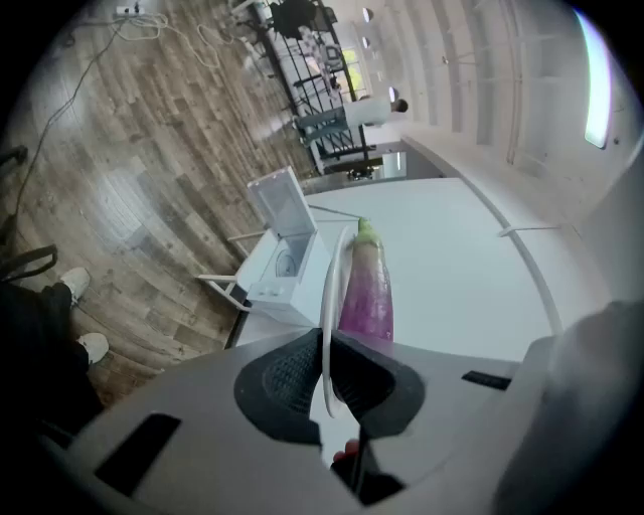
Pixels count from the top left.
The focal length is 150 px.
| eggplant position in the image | (364, 293) |
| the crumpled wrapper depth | not in view |
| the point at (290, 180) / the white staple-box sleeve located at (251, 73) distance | white staple-box sleeve not visible |
